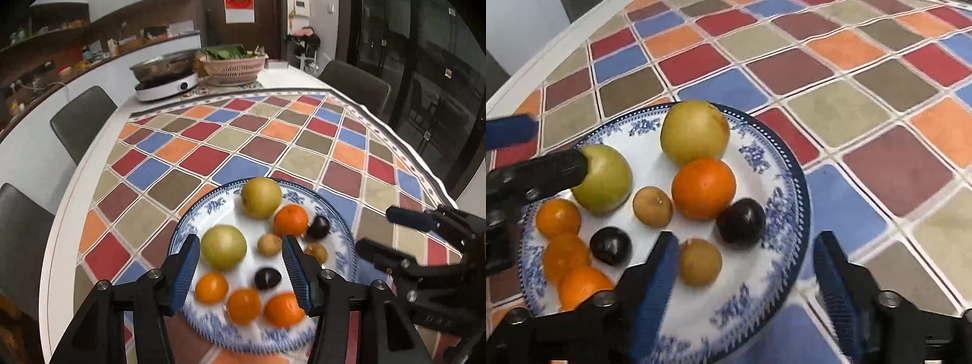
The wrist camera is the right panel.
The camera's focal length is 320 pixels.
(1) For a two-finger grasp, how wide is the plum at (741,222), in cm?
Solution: 3.0 cm
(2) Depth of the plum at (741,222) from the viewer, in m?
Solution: 0.176 m
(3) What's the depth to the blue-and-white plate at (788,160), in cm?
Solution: 21.4 cm
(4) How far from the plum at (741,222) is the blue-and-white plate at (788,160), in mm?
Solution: 60 mm
